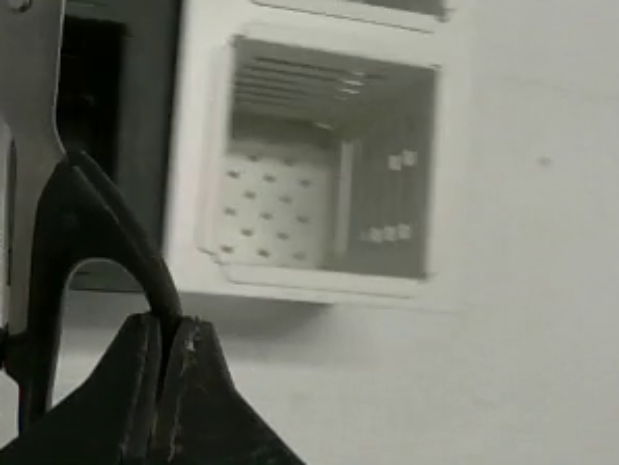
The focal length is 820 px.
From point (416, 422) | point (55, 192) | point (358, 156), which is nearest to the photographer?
point (55, 192)

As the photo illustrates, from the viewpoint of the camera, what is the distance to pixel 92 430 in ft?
0.294

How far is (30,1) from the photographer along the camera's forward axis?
0.130 meters

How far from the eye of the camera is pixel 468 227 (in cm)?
44.3

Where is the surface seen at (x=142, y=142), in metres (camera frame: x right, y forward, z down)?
(-0.054, 0.258, -0.029)

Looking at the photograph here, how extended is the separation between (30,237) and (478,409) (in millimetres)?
339

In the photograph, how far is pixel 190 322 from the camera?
0.464 ft

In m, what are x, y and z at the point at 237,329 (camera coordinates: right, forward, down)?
(-0.036, 0.398, 0.047)

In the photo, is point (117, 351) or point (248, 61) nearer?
point (117, 351)

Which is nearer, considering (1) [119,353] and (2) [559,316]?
(1) [119,353]

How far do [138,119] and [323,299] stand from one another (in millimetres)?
86

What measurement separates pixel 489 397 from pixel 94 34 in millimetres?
288

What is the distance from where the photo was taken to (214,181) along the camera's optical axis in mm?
266

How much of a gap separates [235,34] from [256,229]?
0.407 ft

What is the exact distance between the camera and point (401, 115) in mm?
319

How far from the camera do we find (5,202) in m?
0.143

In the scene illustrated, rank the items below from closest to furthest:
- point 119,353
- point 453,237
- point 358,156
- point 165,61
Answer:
1. point 119,353
2. point 165,61
3. point 453,237
4. point 358,156

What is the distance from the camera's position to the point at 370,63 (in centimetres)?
29.1

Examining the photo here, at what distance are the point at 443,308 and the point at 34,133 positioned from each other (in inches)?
7.21

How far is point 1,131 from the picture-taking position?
0.456 ft

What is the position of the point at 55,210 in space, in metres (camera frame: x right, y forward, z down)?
(-0.046, 0.143, -0.004)

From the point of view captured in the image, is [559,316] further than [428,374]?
Yes

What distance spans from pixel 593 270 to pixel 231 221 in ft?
0.703
